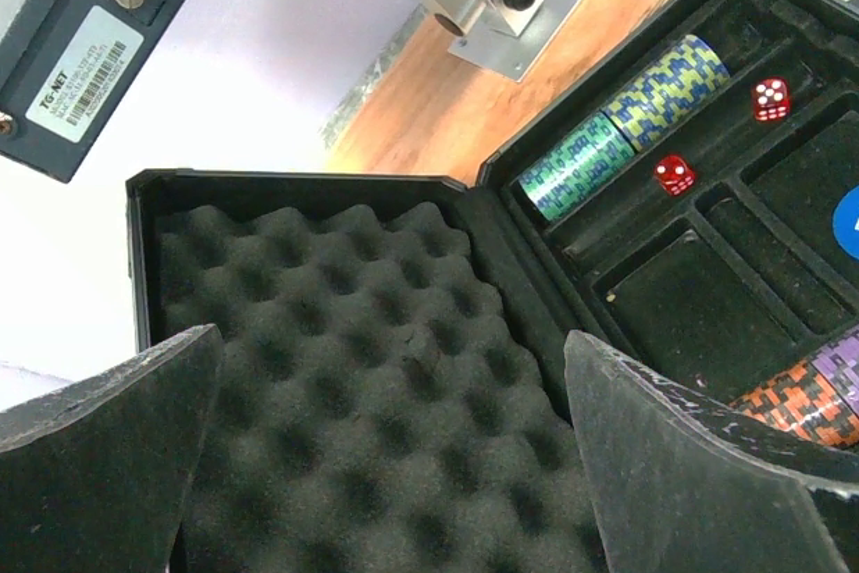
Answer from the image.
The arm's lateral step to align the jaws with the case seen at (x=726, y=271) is 7.1 inches to the right.
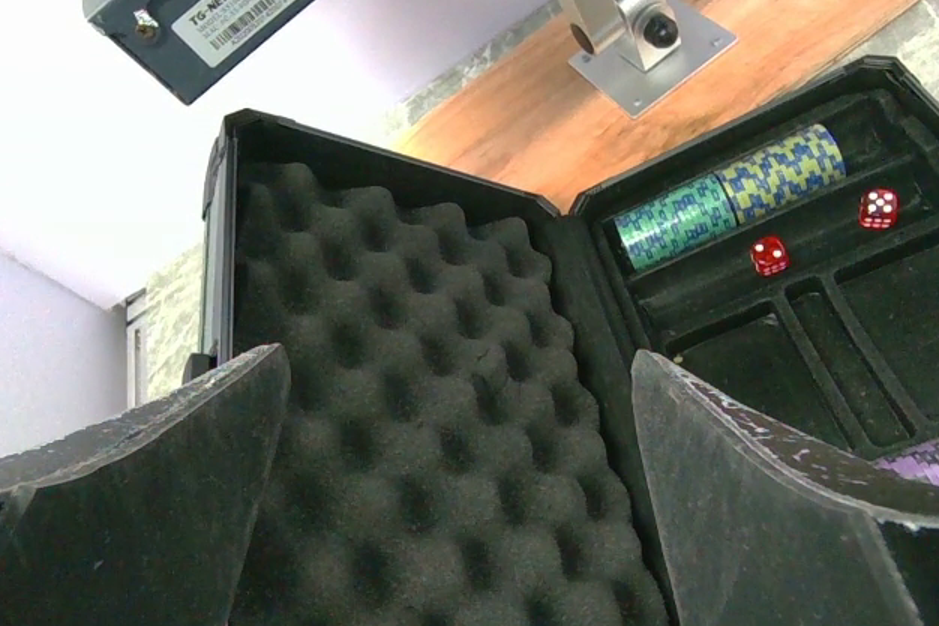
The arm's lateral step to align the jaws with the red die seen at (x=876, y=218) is 9.1 inches to the right.
